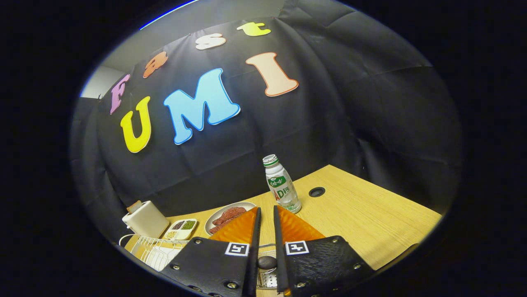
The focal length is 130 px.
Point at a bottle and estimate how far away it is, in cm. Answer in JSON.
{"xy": [282, 184], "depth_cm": 33.1}
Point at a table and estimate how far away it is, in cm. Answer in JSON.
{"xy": [362, 218], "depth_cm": 21.5}
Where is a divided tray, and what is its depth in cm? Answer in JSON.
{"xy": [181, 229], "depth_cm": 37.9}
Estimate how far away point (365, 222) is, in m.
0.20
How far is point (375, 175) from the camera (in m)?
0.54
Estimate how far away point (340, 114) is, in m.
0.59
